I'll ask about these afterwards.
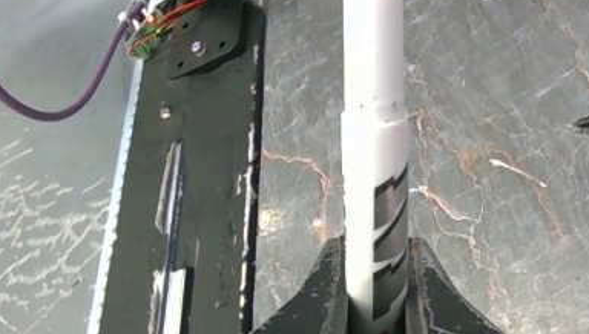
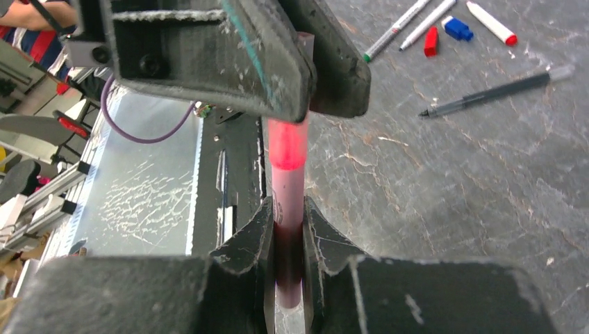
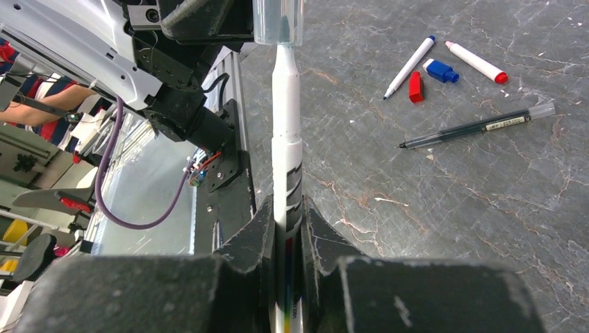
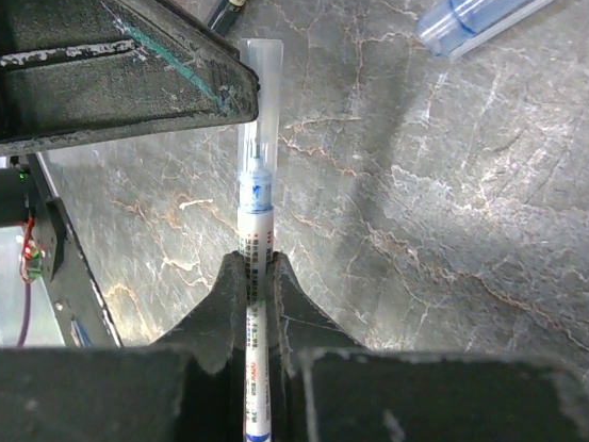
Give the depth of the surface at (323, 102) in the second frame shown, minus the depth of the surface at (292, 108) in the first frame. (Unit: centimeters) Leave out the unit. -34.4
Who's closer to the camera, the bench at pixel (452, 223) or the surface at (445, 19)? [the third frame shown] bench at pixel (452, 223)
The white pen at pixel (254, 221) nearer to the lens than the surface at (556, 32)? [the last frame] nope
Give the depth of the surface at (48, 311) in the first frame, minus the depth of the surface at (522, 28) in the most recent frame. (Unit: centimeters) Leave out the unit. 36.7
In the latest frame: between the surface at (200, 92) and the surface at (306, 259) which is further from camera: surface at (306, 259)
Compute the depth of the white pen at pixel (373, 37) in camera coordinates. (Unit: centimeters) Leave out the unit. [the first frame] 9.0
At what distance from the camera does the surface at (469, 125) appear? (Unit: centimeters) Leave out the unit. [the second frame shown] 26.9
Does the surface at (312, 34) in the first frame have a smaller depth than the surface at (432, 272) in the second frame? nope
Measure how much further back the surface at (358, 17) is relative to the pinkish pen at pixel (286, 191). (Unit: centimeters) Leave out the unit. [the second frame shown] 32.3
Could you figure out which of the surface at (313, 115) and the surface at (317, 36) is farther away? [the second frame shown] surface at (313, 115)
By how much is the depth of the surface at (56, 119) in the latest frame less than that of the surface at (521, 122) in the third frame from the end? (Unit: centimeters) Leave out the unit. 12.3
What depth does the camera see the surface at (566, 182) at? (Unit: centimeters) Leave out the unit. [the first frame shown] 29.0
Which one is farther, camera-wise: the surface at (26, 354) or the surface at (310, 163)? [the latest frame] surface at (310, 163)
